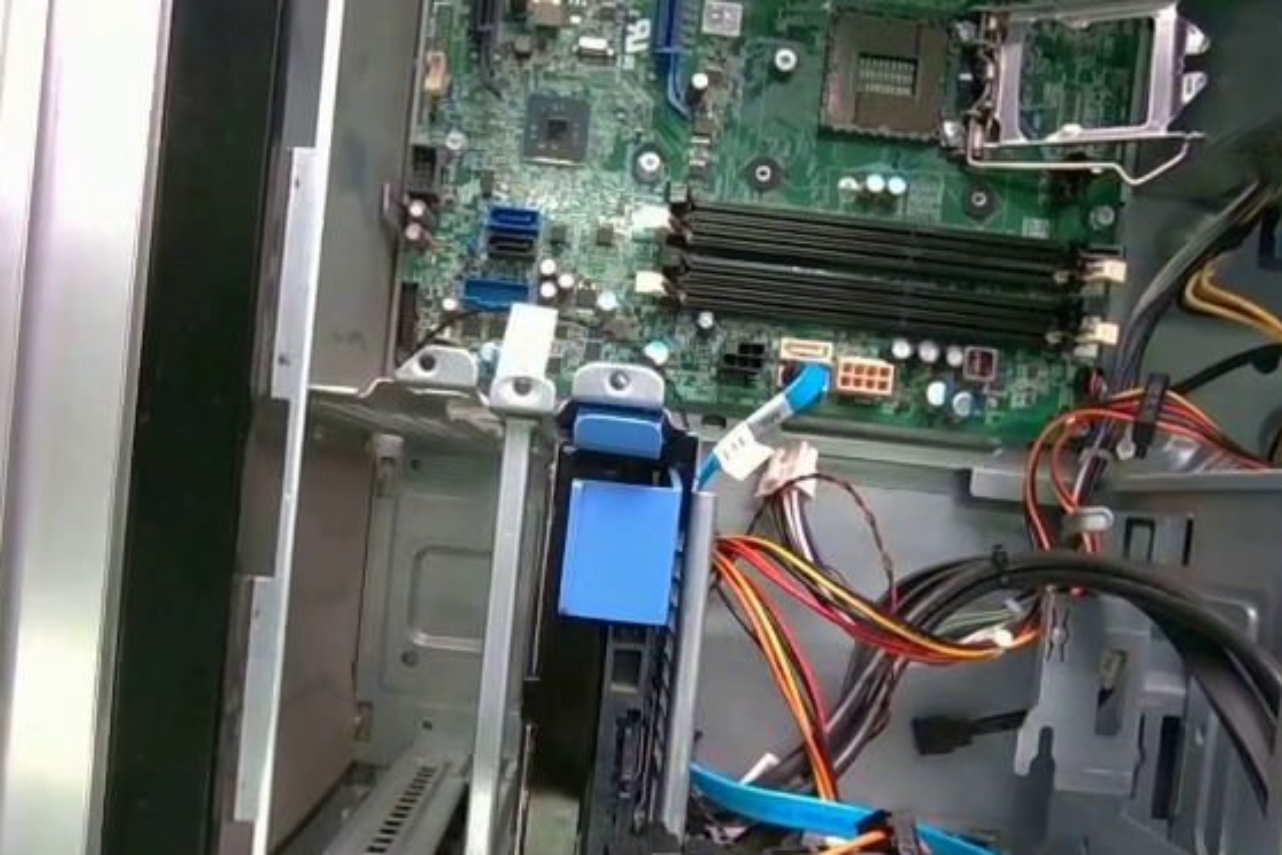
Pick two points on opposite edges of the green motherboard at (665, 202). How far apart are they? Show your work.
Physical span ~ 24.7 cm
Edge pixels: (405, 202), (1120, 202)
Span in pixels = 1120 - 405 = 715 px
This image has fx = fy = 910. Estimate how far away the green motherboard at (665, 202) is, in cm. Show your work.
Distance from the camera = focal length * physical span / span in pixels = 910 * 24.7 / 715 = 31.4 cm
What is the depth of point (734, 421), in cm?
32.6
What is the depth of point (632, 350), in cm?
31.3
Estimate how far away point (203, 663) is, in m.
0.158
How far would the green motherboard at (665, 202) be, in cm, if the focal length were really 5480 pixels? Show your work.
Distance from the camera = focal length * physical span / span in pixels = 5480 * 24.7 / 715 = 189.3 cm
